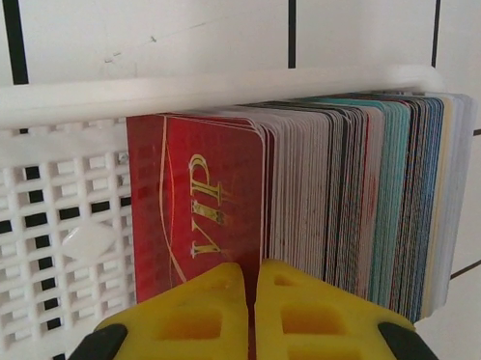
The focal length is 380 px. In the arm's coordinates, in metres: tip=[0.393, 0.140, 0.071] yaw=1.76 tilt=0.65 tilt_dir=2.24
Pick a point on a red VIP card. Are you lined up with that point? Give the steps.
Red VIP card: pixel (196, 168)
Spot straight below the gripper: (161, 216)
Error right in the picture ≈ -0.004 m
Error up in the picture ≈ 0.026 m
Picture right, in the arm's axes = (cos(yaw), sin(yaw)) = (cos(1.76), sin(1.76)) = (-0.188, 0.982)
Picture up, in the arm's axes = (-sin(yaw), cos(yaw)) = (-0.982, -0.188)
Move = error right × picture right + error up × picture up = -0.004 × (-0.188, 0.982) + 0.026 × (-0.982, -0.188) = (-0.025, -0.009) m
Target = tip + move = (0.393, 0.140) + (-0.025, -0.009) = (0.368, 0.131) m
Length of the move = √((-0.025)² + (-0.009)²) = 0.027 m
Lined up (within 0.02 m)? 0.027 ≥ 0.02, so no
